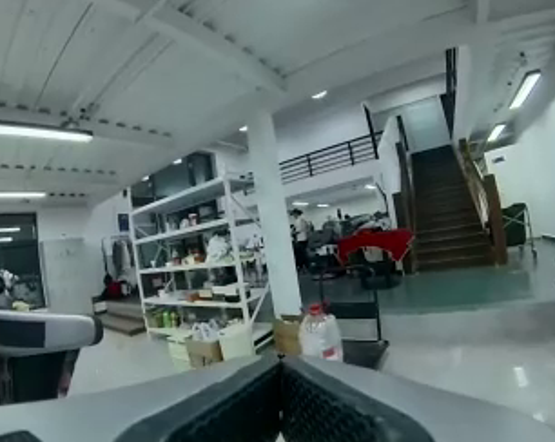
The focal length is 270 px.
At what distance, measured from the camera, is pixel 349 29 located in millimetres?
2105

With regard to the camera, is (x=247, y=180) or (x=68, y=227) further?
(x=68, y=227)

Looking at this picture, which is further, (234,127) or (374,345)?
(234,127)

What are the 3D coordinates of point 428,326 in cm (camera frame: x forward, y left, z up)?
(217.6, -136.2, -95.8)

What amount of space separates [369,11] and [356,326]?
290.1cm

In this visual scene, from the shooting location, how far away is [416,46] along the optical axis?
2065 millimetres

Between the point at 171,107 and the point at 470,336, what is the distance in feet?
12.84

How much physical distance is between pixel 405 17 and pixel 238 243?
102.35 inches

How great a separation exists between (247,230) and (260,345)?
1.88 metres

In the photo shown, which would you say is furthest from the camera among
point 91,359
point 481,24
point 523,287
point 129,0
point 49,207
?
point 49,207

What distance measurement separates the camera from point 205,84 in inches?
106.02

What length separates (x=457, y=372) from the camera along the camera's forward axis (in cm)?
157.7

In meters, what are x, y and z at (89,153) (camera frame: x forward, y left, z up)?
(3.696, 2.891, 1.051)

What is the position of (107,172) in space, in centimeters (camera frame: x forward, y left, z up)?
(473.8, 324.4, 92.4)

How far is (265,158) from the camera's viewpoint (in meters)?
2.96

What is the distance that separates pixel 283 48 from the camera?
2291 millimetres

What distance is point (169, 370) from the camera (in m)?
2.53

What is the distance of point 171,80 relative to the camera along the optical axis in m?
2.50

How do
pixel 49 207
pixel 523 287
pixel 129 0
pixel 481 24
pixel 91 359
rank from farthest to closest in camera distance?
pixel 49 207
pixel 91 359
pixel 523 287
pixel 481 24
pixel 129 0

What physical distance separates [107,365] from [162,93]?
3.21 m

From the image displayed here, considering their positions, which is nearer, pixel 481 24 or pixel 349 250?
pixel 481 24

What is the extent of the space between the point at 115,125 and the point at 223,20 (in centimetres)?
207.8

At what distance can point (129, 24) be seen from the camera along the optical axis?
1.64 metres
